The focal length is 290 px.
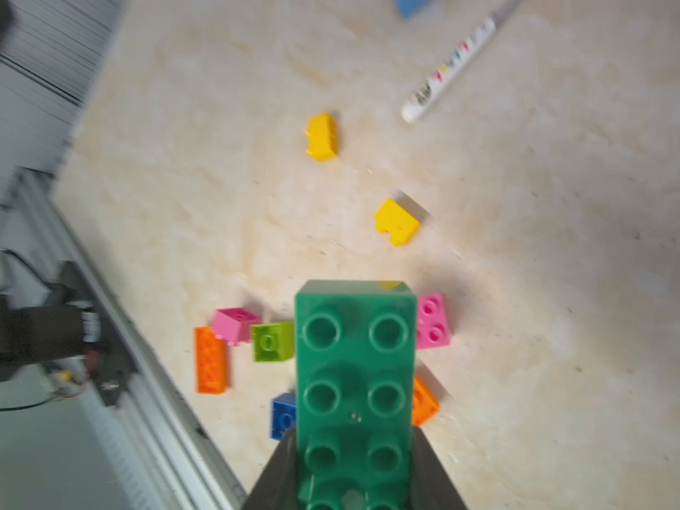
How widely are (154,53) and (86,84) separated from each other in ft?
0.54

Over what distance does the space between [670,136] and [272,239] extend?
0.985 ft

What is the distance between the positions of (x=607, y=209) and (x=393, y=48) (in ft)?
0.66

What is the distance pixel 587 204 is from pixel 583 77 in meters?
0.08

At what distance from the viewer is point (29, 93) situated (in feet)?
1.48

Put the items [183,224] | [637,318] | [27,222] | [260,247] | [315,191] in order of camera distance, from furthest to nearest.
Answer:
[27,222]
[183,224]
[260,247]
[315,191]
[637,318]

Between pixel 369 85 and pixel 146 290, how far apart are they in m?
0.34

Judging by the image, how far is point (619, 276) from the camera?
0.17 meters

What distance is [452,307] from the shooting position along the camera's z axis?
0.693 feet

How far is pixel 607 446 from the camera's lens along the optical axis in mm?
164

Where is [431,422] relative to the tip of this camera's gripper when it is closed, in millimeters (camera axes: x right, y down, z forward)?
(64, 64, 118)

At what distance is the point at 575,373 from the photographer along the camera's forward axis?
0.17m

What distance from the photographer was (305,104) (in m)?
0.29

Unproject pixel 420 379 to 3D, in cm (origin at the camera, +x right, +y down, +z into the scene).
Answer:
(6.4, 9.1, 21.6)

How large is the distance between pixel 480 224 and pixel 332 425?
0.18 meters

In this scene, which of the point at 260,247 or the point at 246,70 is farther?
the point at 246,70

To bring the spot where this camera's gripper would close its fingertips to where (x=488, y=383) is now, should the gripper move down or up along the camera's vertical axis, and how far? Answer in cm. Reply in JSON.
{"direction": "down", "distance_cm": 3.1}

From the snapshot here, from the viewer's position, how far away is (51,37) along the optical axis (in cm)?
43.0

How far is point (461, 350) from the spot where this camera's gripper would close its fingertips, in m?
0.14

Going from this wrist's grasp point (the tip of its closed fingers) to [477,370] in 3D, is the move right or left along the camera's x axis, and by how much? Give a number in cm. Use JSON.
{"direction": "right", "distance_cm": 9.4}

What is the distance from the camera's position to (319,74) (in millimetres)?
282

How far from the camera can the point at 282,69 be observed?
0.990 ft

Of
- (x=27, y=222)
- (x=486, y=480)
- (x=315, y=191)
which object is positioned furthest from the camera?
(x=27, y=222)

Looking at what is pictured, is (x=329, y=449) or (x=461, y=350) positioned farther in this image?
(x=461, y=350)

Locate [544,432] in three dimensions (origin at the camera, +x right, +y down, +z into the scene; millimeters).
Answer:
(137, 111, 179)

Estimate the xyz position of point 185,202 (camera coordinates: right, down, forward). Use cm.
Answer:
(-18.0, -5.7, 35.1)

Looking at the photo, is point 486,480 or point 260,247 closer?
point 486,480
